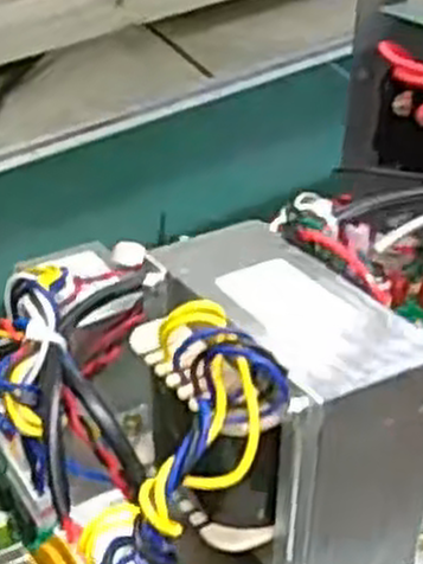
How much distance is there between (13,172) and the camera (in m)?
1.067

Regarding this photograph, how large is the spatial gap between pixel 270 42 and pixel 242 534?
104.3 centimetres

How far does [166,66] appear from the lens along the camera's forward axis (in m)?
1.273

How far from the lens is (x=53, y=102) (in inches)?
47.16

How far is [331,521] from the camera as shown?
1.026 feet

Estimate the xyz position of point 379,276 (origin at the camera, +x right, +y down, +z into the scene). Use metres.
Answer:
(0.081, -0.001, 0.470)

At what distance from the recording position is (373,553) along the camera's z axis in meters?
0.332

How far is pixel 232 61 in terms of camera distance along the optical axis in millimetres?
1286

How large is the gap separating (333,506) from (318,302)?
0.072 m

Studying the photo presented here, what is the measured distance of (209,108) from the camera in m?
1.194

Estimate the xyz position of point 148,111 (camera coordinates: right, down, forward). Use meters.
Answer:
(-0.080, -0.208, 1.171)

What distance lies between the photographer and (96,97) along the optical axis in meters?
1.223

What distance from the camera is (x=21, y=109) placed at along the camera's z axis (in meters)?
1.172

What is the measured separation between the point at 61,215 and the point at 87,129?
114mm

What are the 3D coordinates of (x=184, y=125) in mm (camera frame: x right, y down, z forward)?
(-37, -193, 1182)
